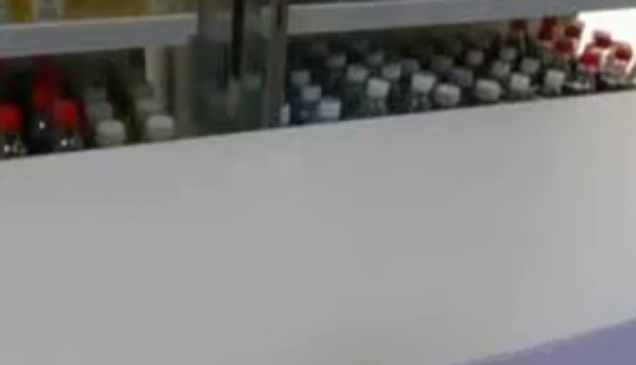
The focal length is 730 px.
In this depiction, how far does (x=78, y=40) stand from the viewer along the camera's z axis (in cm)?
88.5

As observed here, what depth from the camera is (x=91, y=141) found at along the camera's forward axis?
0.975 metres

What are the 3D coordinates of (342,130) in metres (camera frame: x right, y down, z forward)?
(0.014, -0.032, 0.472)

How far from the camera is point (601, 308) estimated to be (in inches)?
13.25

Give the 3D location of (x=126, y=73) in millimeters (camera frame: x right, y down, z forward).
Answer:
(-299, -169, 1117)

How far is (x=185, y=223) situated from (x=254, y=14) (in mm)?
570

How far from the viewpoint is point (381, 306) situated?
0.315 metres

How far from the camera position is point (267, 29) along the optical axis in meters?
0.886

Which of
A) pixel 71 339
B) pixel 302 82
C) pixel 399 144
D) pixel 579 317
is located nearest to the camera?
pixel 71 339

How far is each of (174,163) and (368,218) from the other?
113 mm

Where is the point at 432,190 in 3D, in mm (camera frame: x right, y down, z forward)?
(62, 5, 417)

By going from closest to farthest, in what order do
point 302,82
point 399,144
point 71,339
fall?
point 71,339
point 399,144
point 302,82

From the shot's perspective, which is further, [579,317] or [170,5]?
[170,5]

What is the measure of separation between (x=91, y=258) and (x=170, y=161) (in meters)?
0.104

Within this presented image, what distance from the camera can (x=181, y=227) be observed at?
0.349 metres

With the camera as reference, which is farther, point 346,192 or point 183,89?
point 183,89

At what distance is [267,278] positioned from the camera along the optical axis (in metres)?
0.322

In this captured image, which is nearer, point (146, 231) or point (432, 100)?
point (146, 231)

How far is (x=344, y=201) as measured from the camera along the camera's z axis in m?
0.394

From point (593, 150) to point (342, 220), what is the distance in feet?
0.668

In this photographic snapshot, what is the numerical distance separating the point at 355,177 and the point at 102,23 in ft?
1.916

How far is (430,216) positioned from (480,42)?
3.704ft

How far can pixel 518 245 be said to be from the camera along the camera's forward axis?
37.5 cm
